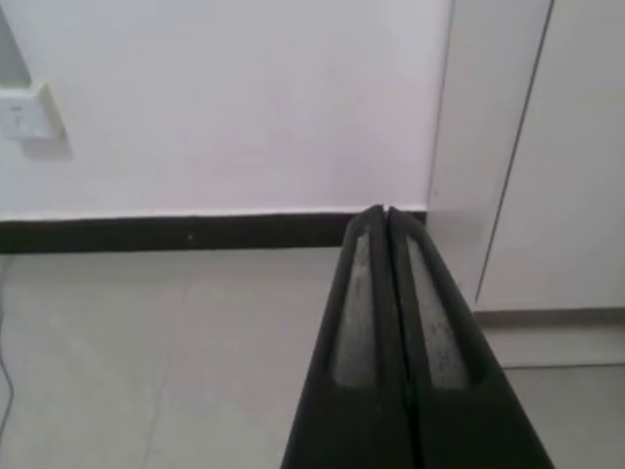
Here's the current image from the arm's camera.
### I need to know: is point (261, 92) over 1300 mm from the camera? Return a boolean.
False

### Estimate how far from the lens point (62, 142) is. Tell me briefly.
The estimated depth of point (62, 142) from the camera is 636 mm.

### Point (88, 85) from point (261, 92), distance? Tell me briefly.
The segment joining point (88, 85) and point (261, 92) has a length of 186 mm.

